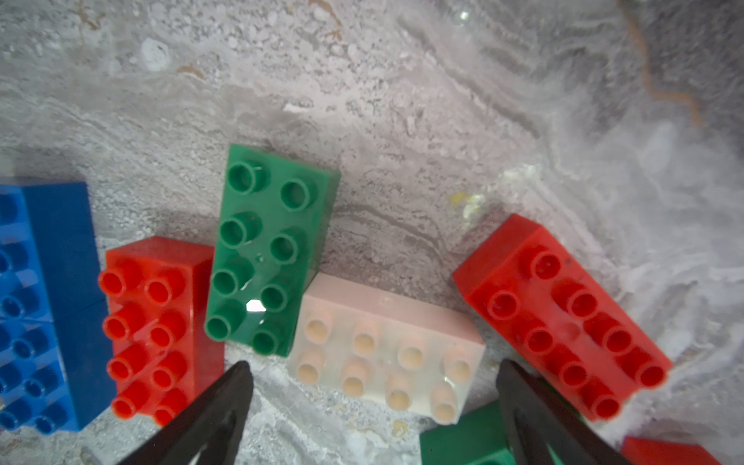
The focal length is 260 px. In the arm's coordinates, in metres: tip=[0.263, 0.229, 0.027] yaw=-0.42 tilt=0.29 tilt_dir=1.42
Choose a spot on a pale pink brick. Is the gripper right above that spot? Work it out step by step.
Pale pink brick: at (386, 345)
Spot straight below the gripper: (374, 376)
Error right in the picture ≈ 0.003 m
Error up in the picture ≈ 0.015 m
Picture right, in the arm's axes = (cos(yaw), sin(yaw)) = (cos(-0.42), sin(-0.42)) = (0.913, -0.408)
Picture up, in the arm's axes = (-sin(yaw), cos(yaw)) = (0.408, 0.913)
Move = error right × picture right + error up × picture up = 0.003 × (0.913, -0.408) + 0.015 × (0.408, 0.913) = (0.009, 0.012) m
New position = tip + move = (0.263, 0.229) + (0.009, 0.012) = (0.272, 0.241) m
Distance to move = √(0.009² + 0.012²) = 0.015 m
Lined up (within 0.02 m)? 0.015 < 0.02, so yes
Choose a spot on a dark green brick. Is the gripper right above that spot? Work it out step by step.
Dark green brick: at (274, 248)
Spot straight below the gripper: (374, 376)
Error right in the picture ≈ -0.032 m
Error up in the picture ≈ 0.046 m
Picture right, in the arm's axes = (cos(yaw), sin(yaw)) = (cos(-0.42), sin(-0.42)) = (0.913, -0.408)
Picture up, in the arm's axes = (-sin(yaw), cos(yaw)) = (0.408, 0.913)
Move = error right × picture right + error up × picture up = -0.032 × (0.913, -0.408) + 0.046 × (0.408, 0.913) = (-0.010, 0.055) m
New position = tip + move = (0.263, 0.229) + (-0.010, 0.055) = (0.253, 0.284) m
Distance to move = √((-0.010)² + 0.055²) = 0.056 m
Lined up (within 0.02 m)? 0.056 ≥ 0.02, so no
